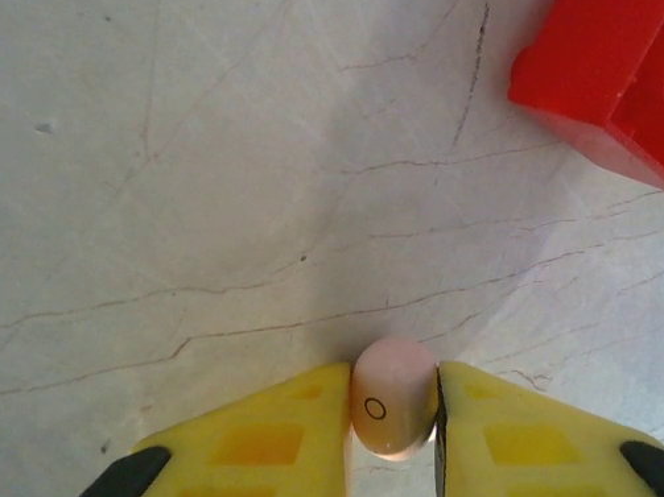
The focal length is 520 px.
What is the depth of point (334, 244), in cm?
8.3
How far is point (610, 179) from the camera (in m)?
0.11
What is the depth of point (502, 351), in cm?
11.6
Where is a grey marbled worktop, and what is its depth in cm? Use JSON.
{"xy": [207, 141], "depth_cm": 6.7}
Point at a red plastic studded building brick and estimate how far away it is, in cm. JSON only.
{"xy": [662, 24], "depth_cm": 7.5}
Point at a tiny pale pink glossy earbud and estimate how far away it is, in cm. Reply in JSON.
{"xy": [391, 389], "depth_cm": 8.4}
